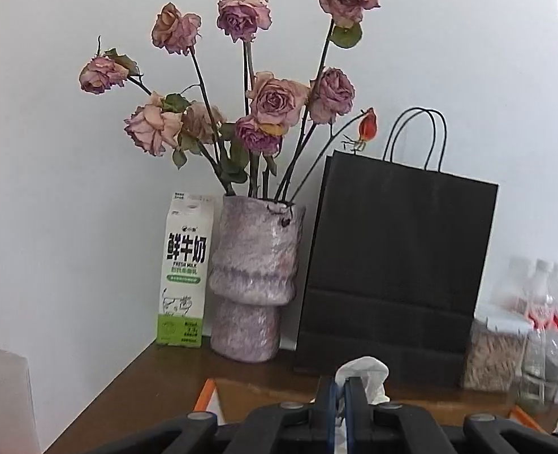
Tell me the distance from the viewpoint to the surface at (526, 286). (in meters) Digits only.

0.64

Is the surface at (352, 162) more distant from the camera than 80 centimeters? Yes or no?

no

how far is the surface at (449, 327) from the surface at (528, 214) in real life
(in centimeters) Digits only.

27

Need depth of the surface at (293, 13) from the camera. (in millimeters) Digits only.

673

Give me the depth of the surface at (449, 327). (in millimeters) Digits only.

568

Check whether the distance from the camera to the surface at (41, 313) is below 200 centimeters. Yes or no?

yes

